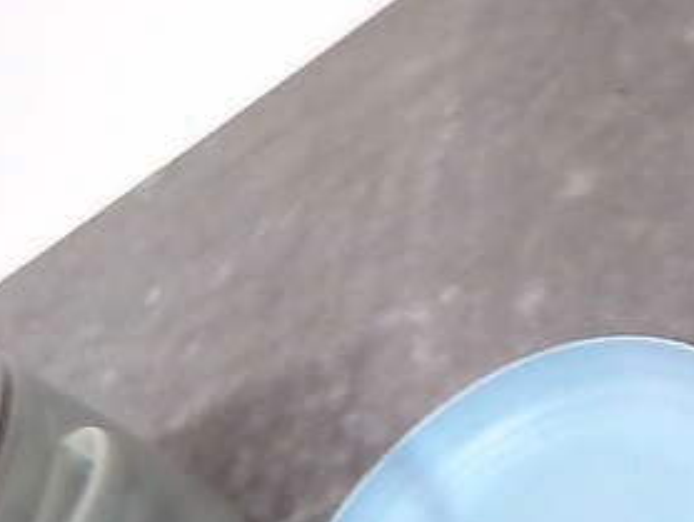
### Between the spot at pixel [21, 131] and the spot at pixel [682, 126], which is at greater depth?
spot at pixel [21, 131]

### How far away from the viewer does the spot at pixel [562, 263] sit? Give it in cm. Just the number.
45.8

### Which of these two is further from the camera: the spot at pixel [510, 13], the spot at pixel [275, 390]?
spot at pixel [510, 13]

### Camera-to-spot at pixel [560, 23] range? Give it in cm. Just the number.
60.7

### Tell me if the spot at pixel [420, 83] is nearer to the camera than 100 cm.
yes

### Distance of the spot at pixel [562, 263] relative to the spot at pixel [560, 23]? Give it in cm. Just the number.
19.8

